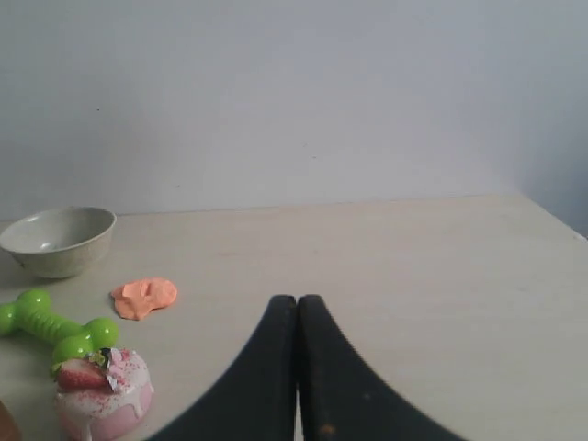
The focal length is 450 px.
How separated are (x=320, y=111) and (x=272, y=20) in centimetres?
13.8

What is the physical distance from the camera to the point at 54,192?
0.675m

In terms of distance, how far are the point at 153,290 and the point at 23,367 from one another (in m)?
0.134

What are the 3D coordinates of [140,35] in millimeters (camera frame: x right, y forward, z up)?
(-198, 592, 217)

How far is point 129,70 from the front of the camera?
0.610 m

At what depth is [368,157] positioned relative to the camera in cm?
68.8

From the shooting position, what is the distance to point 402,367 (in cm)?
39.5

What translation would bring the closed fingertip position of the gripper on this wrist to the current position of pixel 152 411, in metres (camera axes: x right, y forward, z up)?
(-0.112, 0.239, -0.130)

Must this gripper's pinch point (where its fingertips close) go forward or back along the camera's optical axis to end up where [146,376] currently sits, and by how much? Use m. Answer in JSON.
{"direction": "forward", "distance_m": 0.234}

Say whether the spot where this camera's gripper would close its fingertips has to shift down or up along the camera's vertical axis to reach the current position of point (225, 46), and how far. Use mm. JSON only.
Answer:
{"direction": "up", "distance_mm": 241}

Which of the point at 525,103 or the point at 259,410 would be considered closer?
the point at 259,410

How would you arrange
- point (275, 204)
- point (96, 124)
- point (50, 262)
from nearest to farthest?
point (50, 262)
point (96, 124)
point (275, 204)

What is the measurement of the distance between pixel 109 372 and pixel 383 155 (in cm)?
48.8

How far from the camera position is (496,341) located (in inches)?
16.64

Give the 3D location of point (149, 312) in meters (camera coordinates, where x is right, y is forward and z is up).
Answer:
(-0.149, 0.472, -0.114)

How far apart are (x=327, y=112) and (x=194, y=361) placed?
0.392 m

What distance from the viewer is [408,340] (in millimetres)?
426

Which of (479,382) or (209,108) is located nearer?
(479,382)

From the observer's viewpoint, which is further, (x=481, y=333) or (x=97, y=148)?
(x=97, y=148)

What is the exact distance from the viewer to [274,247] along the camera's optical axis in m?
0.594

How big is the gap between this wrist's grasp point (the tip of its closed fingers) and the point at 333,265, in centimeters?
43.3

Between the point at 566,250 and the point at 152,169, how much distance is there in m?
0.570

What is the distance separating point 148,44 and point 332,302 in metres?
0.406

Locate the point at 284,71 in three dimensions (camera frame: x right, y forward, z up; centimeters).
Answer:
(-1.1, 62.4, 18.1)

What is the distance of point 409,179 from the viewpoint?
710mm

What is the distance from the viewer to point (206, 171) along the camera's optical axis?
0.679 meters

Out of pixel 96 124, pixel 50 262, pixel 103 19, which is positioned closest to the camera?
pixel 50 262
